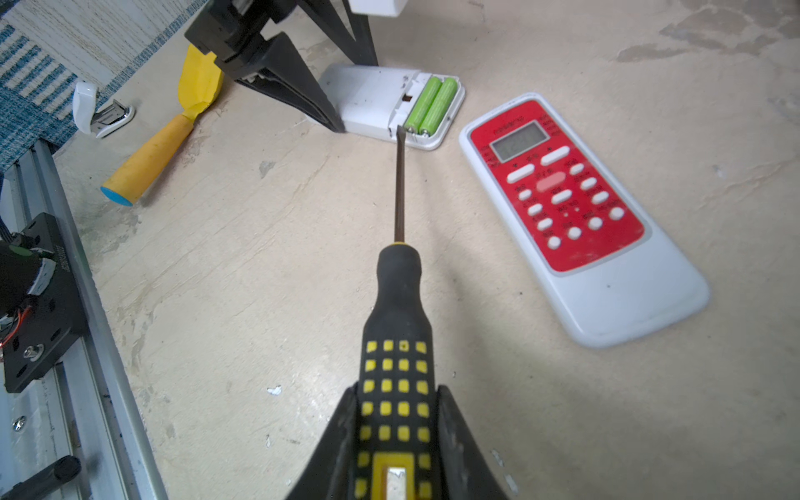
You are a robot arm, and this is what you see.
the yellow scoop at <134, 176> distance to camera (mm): 260
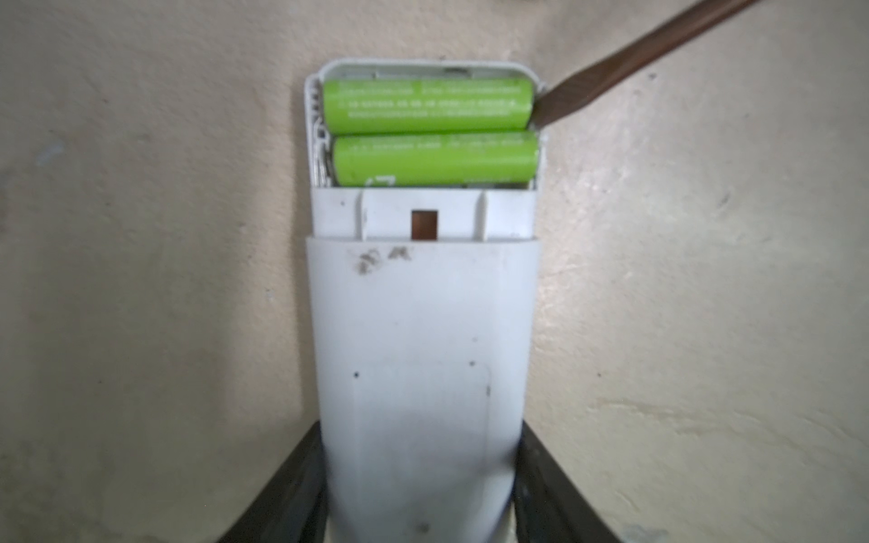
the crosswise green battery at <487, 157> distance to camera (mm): 62
